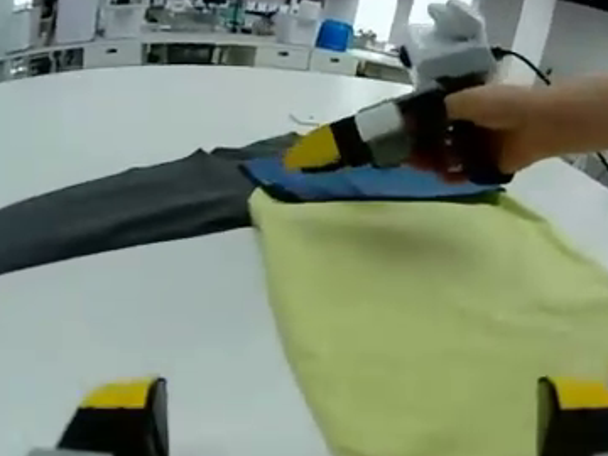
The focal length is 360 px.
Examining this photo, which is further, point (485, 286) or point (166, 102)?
point (166, 102)

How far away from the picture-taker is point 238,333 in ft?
0.623

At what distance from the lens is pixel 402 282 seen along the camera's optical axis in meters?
0.240

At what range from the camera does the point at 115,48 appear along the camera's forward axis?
1.826m

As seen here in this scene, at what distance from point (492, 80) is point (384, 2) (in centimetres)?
748.7

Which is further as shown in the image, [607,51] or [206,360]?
[607,51]

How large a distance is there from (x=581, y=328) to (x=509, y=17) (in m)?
4.877

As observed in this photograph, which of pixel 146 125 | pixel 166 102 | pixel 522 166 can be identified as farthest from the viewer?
pixel 166 102

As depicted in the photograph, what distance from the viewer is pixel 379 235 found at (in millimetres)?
288

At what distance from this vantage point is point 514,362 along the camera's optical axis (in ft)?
0.607

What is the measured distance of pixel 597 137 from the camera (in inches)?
7.68

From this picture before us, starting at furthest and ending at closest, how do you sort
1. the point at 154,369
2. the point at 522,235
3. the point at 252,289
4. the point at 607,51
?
the point at 607,51, the point at 522,235, the point at 252,289, the point at 154,369

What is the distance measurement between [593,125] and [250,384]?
0.941 ft

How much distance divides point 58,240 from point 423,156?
292 mm

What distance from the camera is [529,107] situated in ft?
0.700

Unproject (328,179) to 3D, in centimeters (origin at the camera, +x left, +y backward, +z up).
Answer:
(-2.4, -35.6, 4.9)

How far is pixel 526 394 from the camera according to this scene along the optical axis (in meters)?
0.164

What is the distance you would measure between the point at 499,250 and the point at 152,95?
0.628 m

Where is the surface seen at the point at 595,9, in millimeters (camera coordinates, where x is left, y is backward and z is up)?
(-4173, -3162, 3340)

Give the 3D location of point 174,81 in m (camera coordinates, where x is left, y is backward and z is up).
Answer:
(0.301, -0.725, 0.328)

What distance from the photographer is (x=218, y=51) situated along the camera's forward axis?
310.7 centimetres

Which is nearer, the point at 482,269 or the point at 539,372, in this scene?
the point at 539,372

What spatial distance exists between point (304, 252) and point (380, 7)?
24.944 feet
